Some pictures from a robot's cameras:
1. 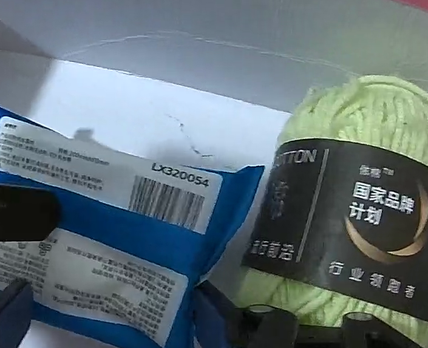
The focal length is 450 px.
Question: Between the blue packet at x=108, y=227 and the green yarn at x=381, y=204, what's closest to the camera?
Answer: I'd say the green yarn.

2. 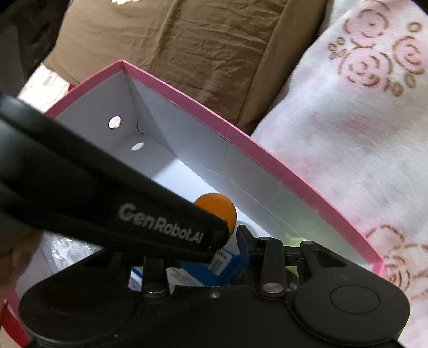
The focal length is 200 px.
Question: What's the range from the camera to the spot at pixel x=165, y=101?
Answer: Around 14.8 cm.

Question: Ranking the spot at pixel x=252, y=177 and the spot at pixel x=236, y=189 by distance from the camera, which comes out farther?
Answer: The more distant is the spot at pixel x=236, y=189.

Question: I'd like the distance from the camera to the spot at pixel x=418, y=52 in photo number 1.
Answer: I'd estimate 13.3 cm.

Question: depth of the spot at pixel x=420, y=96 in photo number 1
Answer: Estimated at 13.2 cm.

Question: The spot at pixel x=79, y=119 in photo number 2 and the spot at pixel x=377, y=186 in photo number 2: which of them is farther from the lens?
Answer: Looks like the spot at pixel x=79, y=119 in photo number 2.

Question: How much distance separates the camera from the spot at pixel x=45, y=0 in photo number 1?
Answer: Looks like 16.7 cm.

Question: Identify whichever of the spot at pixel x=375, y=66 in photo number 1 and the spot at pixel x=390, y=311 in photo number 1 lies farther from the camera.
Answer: I think the spot at pixel x=375, y=66 in photo number 1.

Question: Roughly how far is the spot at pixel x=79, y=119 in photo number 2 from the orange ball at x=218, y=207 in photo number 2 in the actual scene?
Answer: About 15.6 cm, straight-line.

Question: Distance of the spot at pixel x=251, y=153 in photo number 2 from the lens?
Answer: Maybe 12.5 cm.

